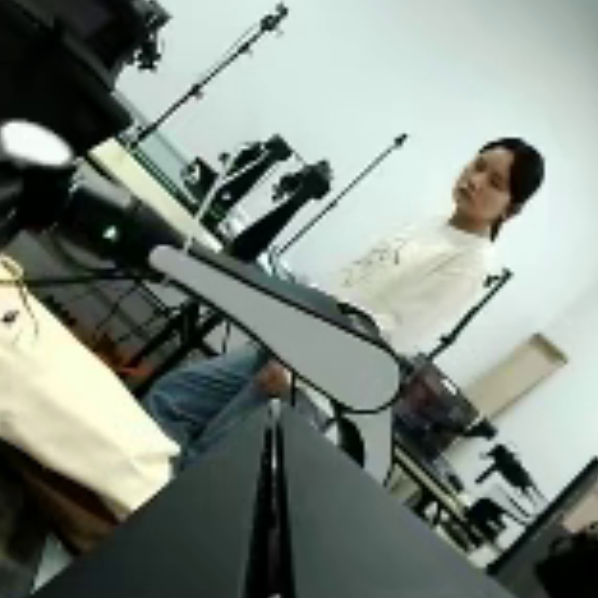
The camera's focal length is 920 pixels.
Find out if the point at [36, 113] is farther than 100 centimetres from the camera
Yes
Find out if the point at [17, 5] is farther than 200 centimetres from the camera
No
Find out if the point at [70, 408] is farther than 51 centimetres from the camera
Yes
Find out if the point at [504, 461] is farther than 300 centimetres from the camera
Yes
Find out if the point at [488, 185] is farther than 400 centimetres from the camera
No
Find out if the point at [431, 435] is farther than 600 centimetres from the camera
No
